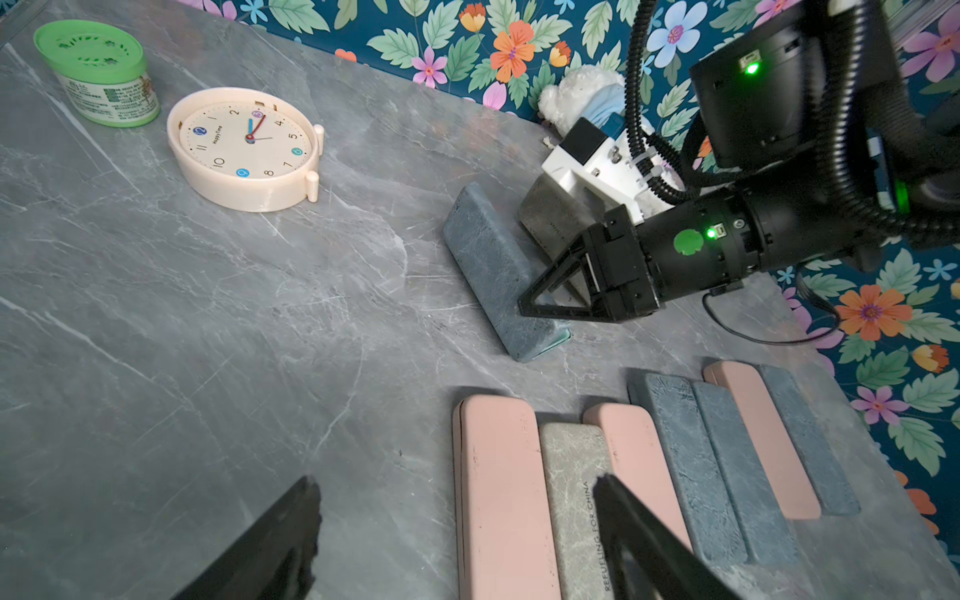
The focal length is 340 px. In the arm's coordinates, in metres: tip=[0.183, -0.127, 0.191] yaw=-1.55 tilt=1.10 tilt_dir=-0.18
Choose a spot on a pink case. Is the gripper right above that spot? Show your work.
Pink case: at (504, 534)
Spot straight below the gripper: (371, 523)
Gap right in the image ≈ 0.089 m
Gap up in the image ≈ -0.006 m
Image right, in the arm's axes = (cos(yaw), sin(yaw)) = (cos(-1.55), sin(-1.55)) = (0.021, -1.000)
Image up, in the arm's axes = (-sin(yaw), cos(yaw)) = (1.000, 0.021)
Move = gap right * image right + gap up * image up = 0.089 * (0.021, -1.000) + (-0.006) * (1.000, 0.021) = (-0.004, -0.089) m
New position = tip + move = (0.183, -0.127) + (-0.004, -0.089) = (0.179, -0.216) m
Distance to move = sqrt((-0.004)^2 + (-0.089)^2) = 0.089 m
Lined up (within 0.02 m)? 0.089 >= 0.02, so no
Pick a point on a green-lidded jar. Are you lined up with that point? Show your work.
Green-lidded jar: at (91, 53)
Spot straight below the gripper: (371, 523)
Gap right in the image ≈ -0.290 m
Gap up in the image ≈ 0.316 m
Image right, in the arm's axes = (cos(yaw), sin(yaw)) = (cos(-1.55), sin(-1.55)) = (0.021, -1.000)
Image up, in the arm's axes = (-sin(yaw), cos(yaw)) = (1.000, 0.021)
Move = gap right * image right + gap up * image up = -0.290 * (0.021, -1.000) + 0.316 * (1.000, 0.021) = (0.310, 0.297) m
New position = tip + move = (0.183, -0.127) + (0.310, 0.297) = (0.493, 0.170) m
Distance to move = sqrt(0.310^2 + 0.297^2) = 0.429 m
Lined up (within 0.02 m)? 0.429 >= 0.02, so no
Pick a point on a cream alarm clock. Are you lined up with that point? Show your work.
Cream alarm clock: at (248, 146)
Spot straight below the gripper: (371, 523)
Gap right in the image ≈ -0.164 m
Gap up in the image ≈ 0.286 m
Image right, in the arm's axes = (cos(yaw), sin(yaw)) = (cos(-1.55), sin(-1.55)) = (0.021, -1.000)
Image up, in the arm's axes = (-sin(yaw), cos(yaw)) = (1.000, 0.021)
Move = gap right * image right + gap up * image up = -0.164 * (0.021, -1.000) + 0.286 * (1.000, 0.021) = (0.283, 0.170) m
New position = tip + move = (0.183, -0.127) + (0.283, 0.170) = (0.466, 0.043) m
Distance to move = sqrt(0.283^2 + 0.170^2) = 0.330 m
Lined up (within 0.02 m)? 0.330 >= 0.02, so no
